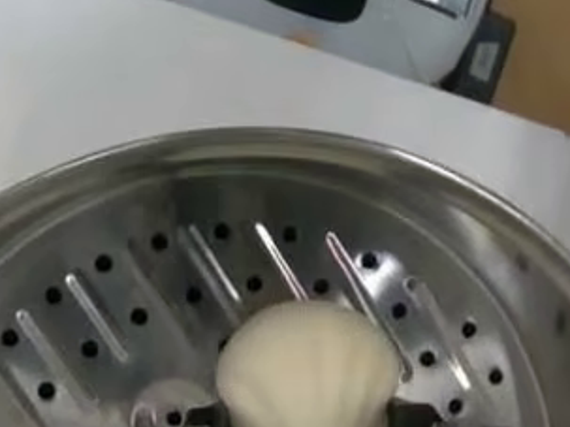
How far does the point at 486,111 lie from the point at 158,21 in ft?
0.745

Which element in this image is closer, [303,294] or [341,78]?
[303,294]

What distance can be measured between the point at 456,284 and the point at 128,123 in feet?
0.753

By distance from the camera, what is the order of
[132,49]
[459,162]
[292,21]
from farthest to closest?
[292,21] > [459,162] > [132,49]

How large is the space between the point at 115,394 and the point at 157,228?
0.068m

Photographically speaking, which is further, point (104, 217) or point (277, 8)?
point (277, 8)

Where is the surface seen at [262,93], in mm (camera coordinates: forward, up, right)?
(408, 76, -15)

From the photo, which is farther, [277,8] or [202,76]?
[277,8]

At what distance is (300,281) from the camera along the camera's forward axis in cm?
25.5

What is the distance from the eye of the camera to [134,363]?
0.791ft

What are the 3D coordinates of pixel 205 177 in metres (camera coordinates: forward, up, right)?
(0.248, 0.014, -0.031)

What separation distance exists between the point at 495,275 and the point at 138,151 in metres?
0.157

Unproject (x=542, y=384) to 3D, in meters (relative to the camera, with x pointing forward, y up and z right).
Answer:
(0.259, -0.073, 0.110)

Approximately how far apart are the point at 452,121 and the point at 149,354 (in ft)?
0.919

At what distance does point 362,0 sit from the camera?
925mm

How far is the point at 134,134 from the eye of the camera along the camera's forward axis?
1.287 feet

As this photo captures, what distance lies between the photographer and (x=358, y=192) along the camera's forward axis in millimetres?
256

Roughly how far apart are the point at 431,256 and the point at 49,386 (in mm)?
165

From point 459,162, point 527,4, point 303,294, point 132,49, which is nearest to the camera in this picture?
point 303,294

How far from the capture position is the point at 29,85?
1.253 feet

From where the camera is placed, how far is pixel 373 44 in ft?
3.134

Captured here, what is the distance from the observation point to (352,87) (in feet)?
1.378

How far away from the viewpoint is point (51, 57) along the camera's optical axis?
38.5 cm
